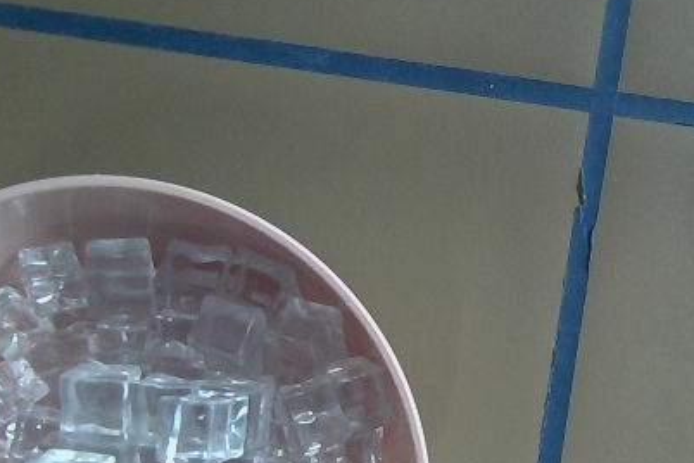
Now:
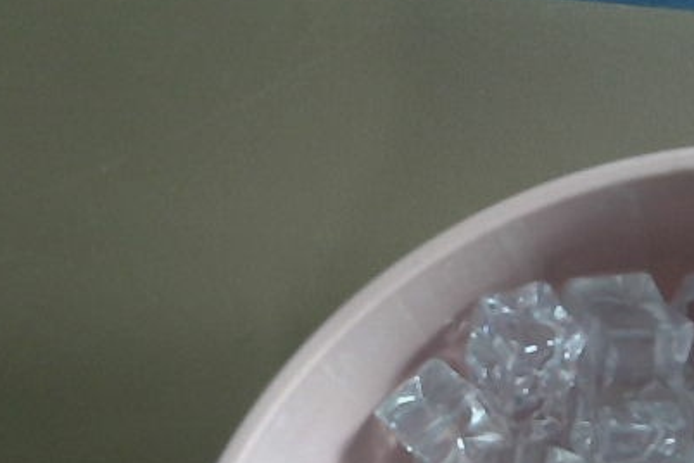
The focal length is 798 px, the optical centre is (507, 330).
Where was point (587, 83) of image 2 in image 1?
[164, 110]
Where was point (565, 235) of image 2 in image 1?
[43, 215]
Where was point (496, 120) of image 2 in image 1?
[103, 131]
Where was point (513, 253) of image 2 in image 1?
[10, 224]
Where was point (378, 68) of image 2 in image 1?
[25, 93]
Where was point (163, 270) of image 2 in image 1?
out of view
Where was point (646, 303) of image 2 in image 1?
[136, 255]
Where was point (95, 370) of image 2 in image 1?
out of view
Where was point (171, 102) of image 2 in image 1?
out of view
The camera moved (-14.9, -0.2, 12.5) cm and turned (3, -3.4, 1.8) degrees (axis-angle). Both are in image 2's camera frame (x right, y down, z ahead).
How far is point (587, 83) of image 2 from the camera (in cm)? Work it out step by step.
In image 1: (164, 110)
Lens distortion: small
With the camera's turn undone = (164, 110) rotated by (-3, 3.4, -1.8) degrees = (217, 169)
Disparity in x = 217 - 587 = -370 px
Pixels from centre = 217 - 507 = -290 px
Depth = (focal length * move right - pixels from centre * move ahead) / disparity = (798 * (-14.9) - (-290) * 12.5) / (-370) = (-11890.2 - (-3625)) / (-370) = -8265.2 / (-370) = 22.3 cm
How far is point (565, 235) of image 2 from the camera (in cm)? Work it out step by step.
In image 1: (43, 215)
Lens distortion: small
With the camera's turn undone = (43, 215) rotated by (-3, 3.4, -1.8) degrees = (104, 274)
Disparity in x = 104 - 565 = -461 px
Pixels from centre = 104 - 507 = -403 px
Depth = (focal length * move right - pixels from centre * move ahead) / disparity = (798 * (-14.9) - (-403) * 12.5) / (-461) = (-11890.2 - (-5037.5)) / (-461) = -6852.7 / (-461) = 14.9 cm
